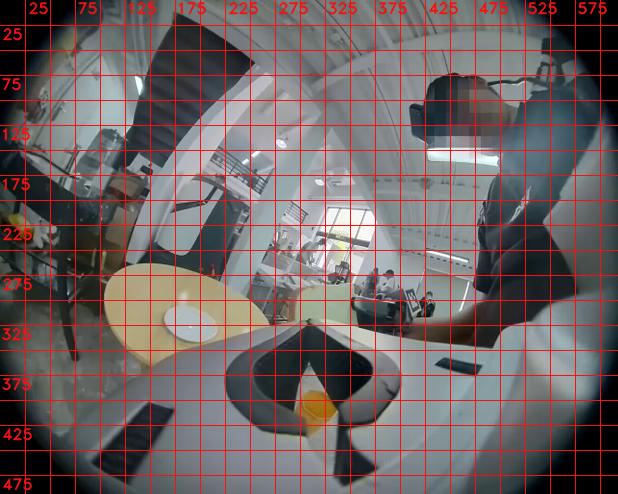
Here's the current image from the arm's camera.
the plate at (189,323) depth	27.6cm
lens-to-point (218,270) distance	131.0cm
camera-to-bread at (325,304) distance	20.4cm
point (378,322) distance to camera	24.2cm
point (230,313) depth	44.5cm
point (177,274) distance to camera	47.8cm
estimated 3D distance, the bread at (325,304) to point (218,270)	144.2cm
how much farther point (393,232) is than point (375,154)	167.7cm
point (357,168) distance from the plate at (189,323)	229.7cm
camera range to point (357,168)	188.0cm
